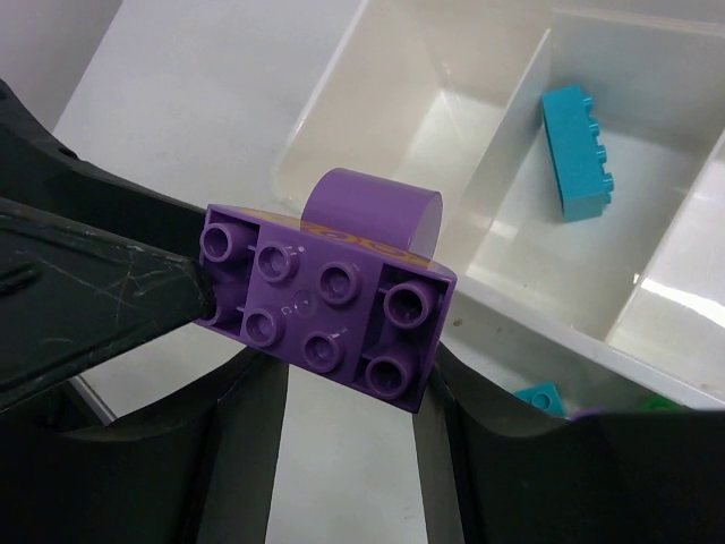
farther object (the white three-compartment plastic tray | the purple brick at (348, 306)): the white three-compartment plastic tray
d(the white three-compartment plastic tray at (603, 306), the small teal brick at (585, 184)): 6.5cm
lens-to-small teal brick at (585, 184) distance: 21.6cm
width of the small teal brick at (585, 184): 2.5cm
the small teal brick at (585, 184) measured length: 6.9cm
